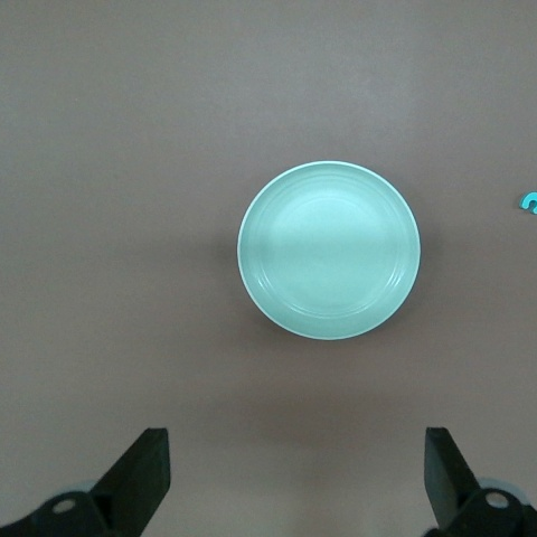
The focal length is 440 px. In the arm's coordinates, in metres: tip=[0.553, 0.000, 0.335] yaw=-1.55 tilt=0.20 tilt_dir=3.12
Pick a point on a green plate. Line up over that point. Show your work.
Green plate: pixel (329, 247)
Where the gripper would land: (318, 244)
Gap right in the image ≈ 0.013 m
Gap up in the image ≈ -0.004 m
Image right, in the arm's axes = (cos(yaw), sin(yaw)) = (cos(-1.55), sin(-1.55)) = (0.021, -1.000)
Image up, in the arm's axes = (-sin(yaw), cos(yaw)) = (1.000, 0.021)
Move = gap right × image right + gap up × image up = 0.013 × (0.021, -1.000) + (-0.004) × (1.000, 0.021) = (-0.004, -0.013) m
New position = tip + move = (0.553, 0.000) + (-0.004, -0.013) = (0.549, -0.013) m
Distance to move = √((-0.004)² + (-0.013)²) = 0.014 m
Lined up to begin with (within 0.02 m)? 0.014 < 0.02, so yes
